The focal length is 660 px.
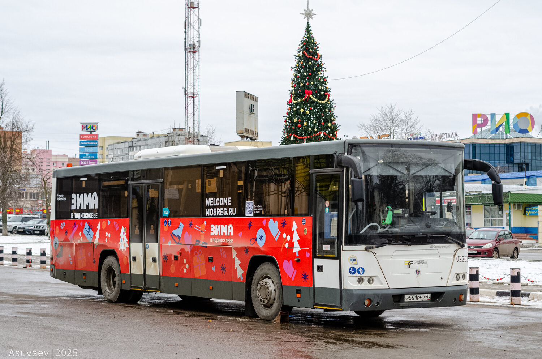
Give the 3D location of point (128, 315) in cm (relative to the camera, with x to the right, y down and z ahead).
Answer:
(-276, 263, 1285)

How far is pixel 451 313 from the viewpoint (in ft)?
43.3

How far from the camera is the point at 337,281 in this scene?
10.4 meters

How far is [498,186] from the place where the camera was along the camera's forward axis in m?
11.1

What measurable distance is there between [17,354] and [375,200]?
5531 millimetres

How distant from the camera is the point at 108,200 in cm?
1591

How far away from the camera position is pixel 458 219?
10922mm

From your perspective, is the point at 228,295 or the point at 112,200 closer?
the point at 228,295

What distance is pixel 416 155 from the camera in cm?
1076

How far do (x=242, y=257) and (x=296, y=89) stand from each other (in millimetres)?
21420

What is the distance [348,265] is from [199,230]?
4.06 metres

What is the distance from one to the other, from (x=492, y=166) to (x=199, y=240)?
5.73m

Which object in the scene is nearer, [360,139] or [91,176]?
[360,139]

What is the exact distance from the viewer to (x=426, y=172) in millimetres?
10781

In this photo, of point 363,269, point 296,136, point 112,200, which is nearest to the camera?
point 363,269

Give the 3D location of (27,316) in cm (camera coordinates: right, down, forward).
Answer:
(-440, 248, 1196)

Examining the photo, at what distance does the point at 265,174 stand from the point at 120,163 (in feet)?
16.7

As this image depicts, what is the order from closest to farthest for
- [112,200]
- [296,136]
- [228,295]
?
[228,295] < [112,200] < [296,136]

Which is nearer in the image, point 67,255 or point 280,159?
point 280,159

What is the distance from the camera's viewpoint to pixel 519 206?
5150 centimetres

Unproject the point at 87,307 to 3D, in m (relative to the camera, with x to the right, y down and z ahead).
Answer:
(-3.91, 2.73, 14.09)

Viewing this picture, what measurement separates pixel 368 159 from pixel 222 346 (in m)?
3.70

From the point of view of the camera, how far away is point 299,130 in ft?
108
